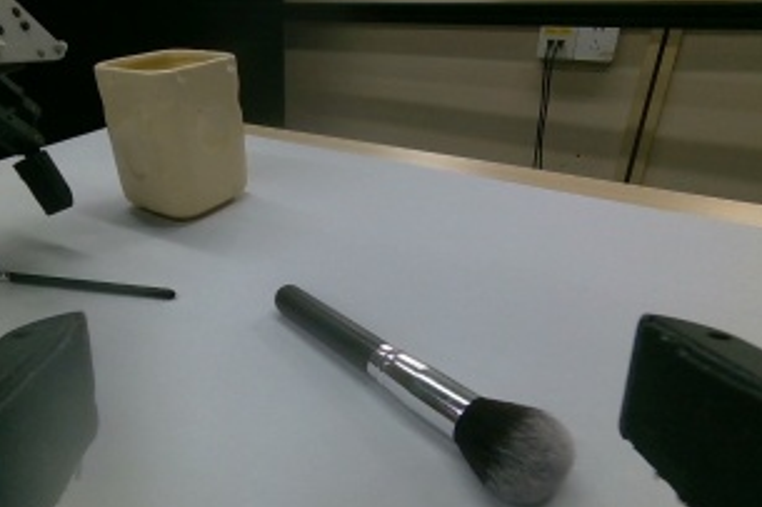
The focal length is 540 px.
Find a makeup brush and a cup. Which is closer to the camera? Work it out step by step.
Makeup brush: at (515, 443), depth ≈ 18.2 cm
Cup: at (166, 88), depth ≈ 35.7 cm
Comparison: 18.2 < 35.7
Closer: makeup brush
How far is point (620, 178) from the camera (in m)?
1.35
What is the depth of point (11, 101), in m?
0.34
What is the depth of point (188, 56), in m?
0.42
